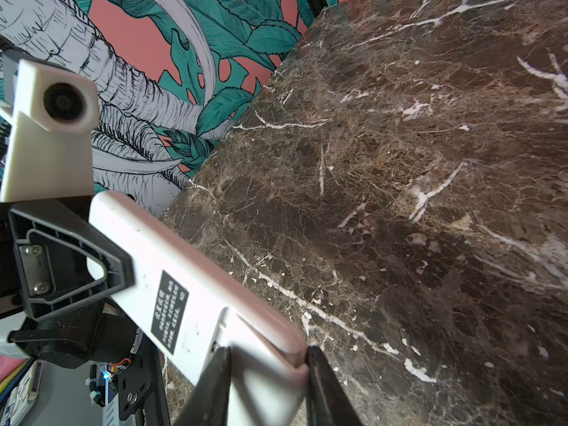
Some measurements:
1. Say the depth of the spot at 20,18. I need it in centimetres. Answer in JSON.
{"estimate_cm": 38.4}
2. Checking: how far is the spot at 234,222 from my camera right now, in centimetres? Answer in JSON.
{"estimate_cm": 40.0}
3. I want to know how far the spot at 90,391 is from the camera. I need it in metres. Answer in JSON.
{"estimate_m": 0.371}
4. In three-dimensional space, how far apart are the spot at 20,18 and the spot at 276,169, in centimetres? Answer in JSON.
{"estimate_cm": 49.3}
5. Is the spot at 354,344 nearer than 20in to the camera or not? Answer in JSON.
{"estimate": true}
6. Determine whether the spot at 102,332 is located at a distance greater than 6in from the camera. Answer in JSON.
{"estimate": true}
